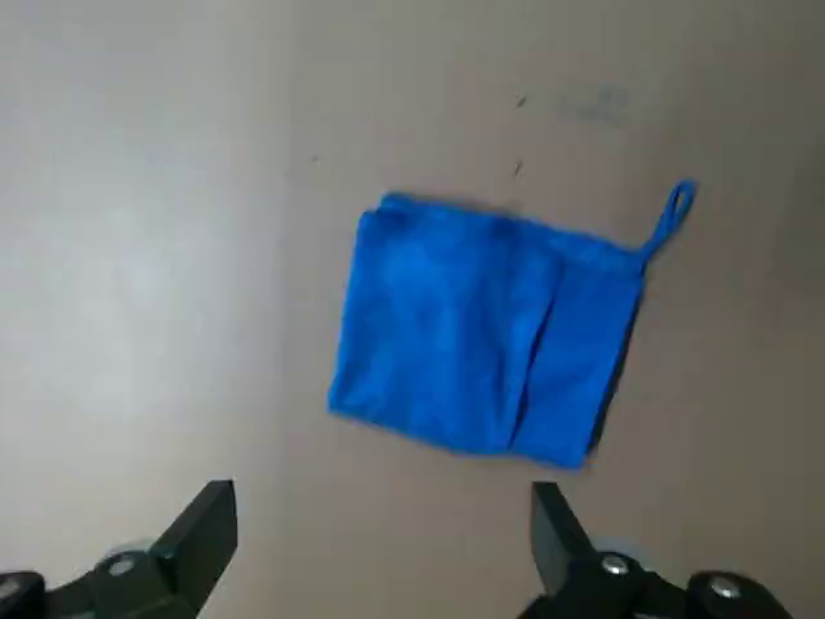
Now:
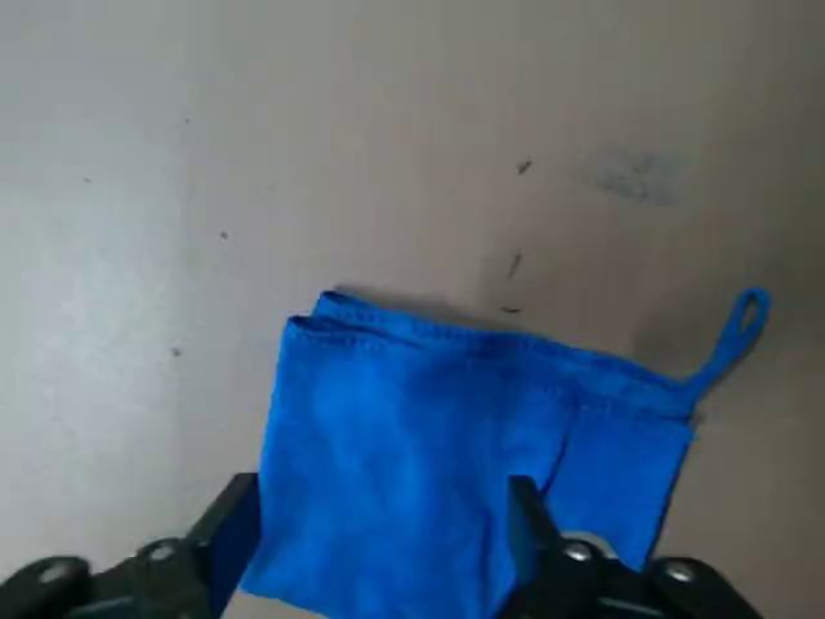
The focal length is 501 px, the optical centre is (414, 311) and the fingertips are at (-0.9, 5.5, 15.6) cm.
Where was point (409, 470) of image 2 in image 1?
[445, 317]
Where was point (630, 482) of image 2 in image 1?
[601, 322]
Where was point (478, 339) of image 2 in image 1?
[494, 223]
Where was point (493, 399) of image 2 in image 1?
[504, 264]
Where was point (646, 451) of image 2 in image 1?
[610, 300]
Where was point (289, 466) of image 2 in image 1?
[362, 317]
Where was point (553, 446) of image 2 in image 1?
[545, 298]
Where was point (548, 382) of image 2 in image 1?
[542, 252]
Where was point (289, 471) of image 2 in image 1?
[362, 321]
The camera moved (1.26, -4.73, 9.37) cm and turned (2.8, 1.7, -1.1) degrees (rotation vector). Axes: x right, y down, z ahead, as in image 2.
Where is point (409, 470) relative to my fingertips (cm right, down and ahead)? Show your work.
Same point in image 1: (445, 317)
Lens distortion: small
Corrected for the turn = (445, 317) rotated by (-2.8, -1.7, 1.1) degrees = (430, 342)
Shift in y = 342 - 470 = -128 px
Pixels from centre = 342 - 311 = 31 px
Depth = (focal length · move down - pixels from centre · move ahead) / shift = (501 · (-4.73) - 31 · 9.37) / (-128) = (-2369.73 - 290.47) / (-128) = -2660.2 / (-128) = 20.8 cm
Right of the camera = (x - centre x) · depth / focal length = (409 - 414) · 20.8 / 501 = -0.2 cm
Down from the camera = (y - centre y) · depth / focal length = (470 - 311) · 20.8 / 501 = 6.6 cm
Offset = (right, down, depth) - fingertips = (-0.2, 6.6, 20.8) - (-0.9, 5.5, 15.6) = (0.7, 1.1, 5.2) cm
Is that point where the fingertips would close? no
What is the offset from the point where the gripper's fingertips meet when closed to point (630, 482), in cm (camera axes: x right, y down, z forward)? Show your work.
Same point in image 1: (601, 322)
Lens distortion: small
Corrected for the turn = (601, 322) rotated by (-2.8, -1.7, 1.1) degrees = (584, 350)
Shift in y = 350 - 482 = -132 px
Pixels from centre = 350 - 311 = 39 px
Depth = (focal length · move down - pixels from centre · move ahead) / shift = (501 · (-4.73) - 39 · 9.37) / (-132) = (-2369.73 - 365.43) / (-132) = -2735.16 / (-132) = 20.7 cm
Right of the camera ≈ 9.1 cm
Down from the camera ≈ 7.2 cm
Offset = (right, down, depth) - fingertips = (9.1, 7.2, 20.7) - (-0.9, 5.5, 15.6) = (10.0, 1.7, 5.1) cm
Is that point where the fingertips would close? no
